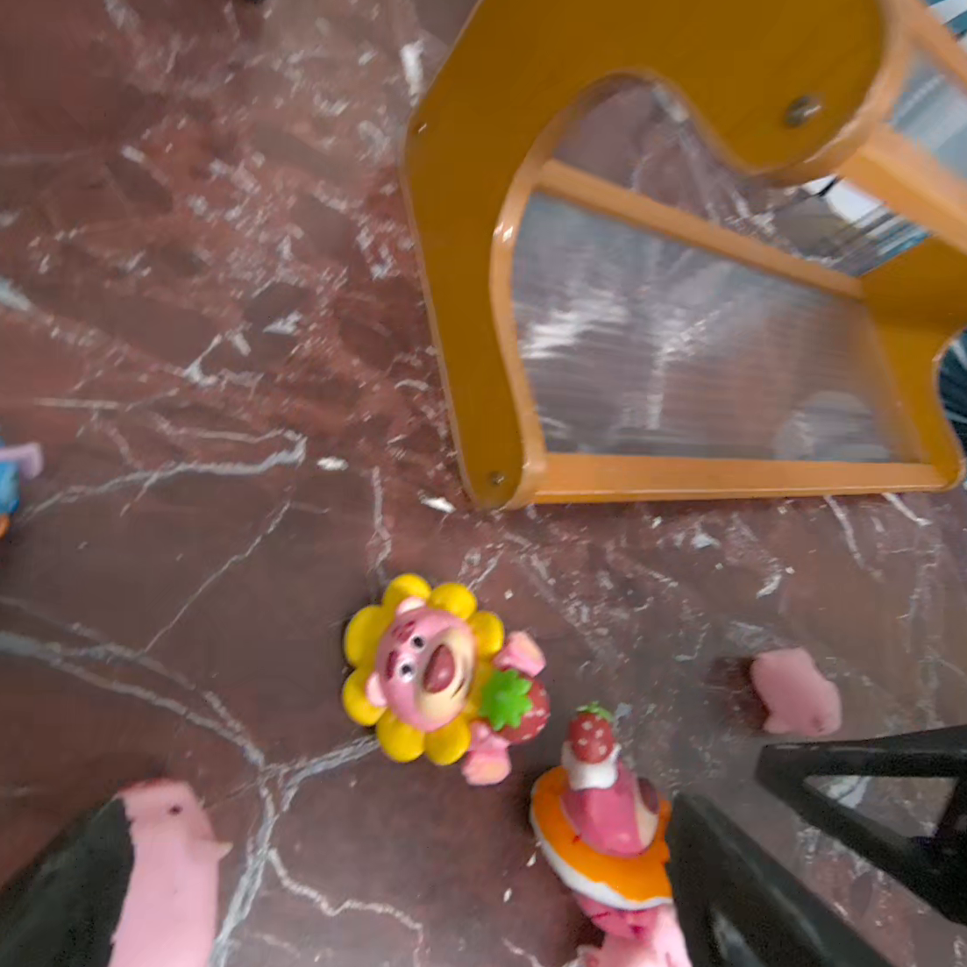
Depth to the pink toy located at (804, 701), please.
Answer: Somewhere near 30.0 cm.
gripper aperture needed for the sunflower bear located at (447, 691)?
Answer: The sunflower bear located at (447, 691): about 6.6 cm.
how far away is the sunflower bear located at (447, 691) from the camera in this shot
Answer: It's 18.9 cm away.
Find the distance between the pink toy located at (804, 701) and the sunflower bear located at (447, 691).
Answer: That's roughly 22.5 cm.
